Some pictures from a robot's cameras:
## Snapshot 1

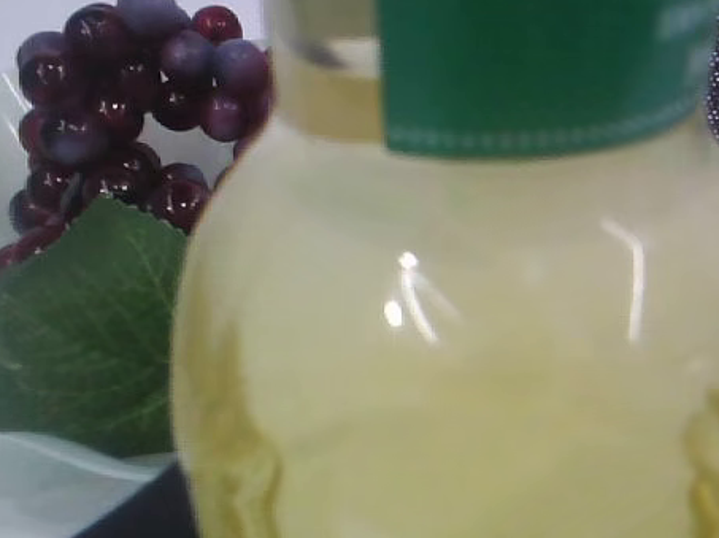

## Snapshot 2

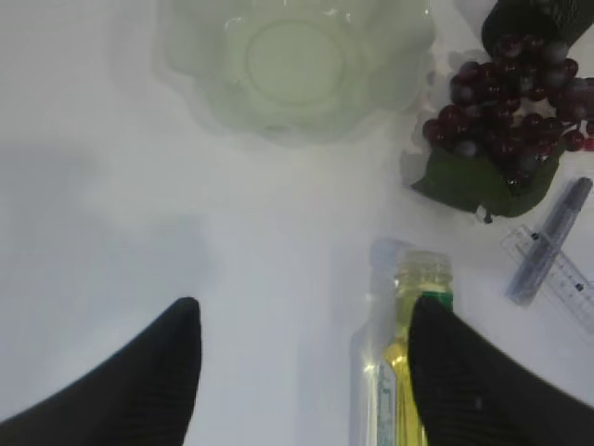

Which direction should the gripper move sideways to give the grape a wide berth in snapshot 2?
left
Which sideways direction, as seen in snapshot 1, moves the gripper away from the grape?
right
